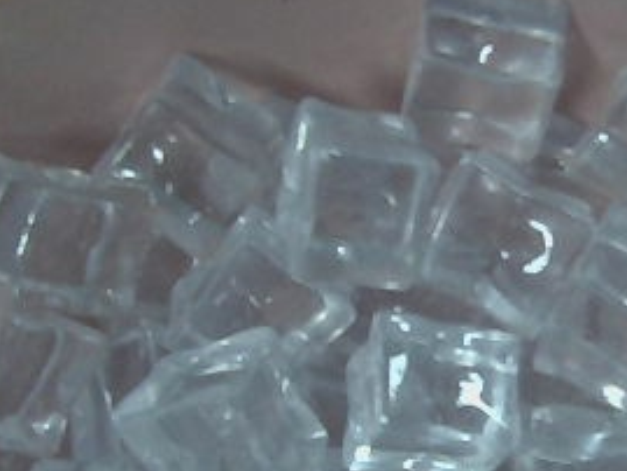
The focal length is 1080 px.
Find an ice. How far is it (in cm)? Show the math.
Location: (488, 66)
Edges: (413, 57), (557, 89)
Size in the image = sqrt((557 - 413)**2 + (89 - 57)**2) = 148 px
True size ~ 2.4 cm
Distance = focal length * true size / size in the image = 1080 * 2.4 / 148 = 17.5 cm
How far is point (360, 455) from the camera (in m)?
0.17
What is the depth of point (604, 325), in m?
0.17
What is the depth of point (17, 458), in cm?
15.8
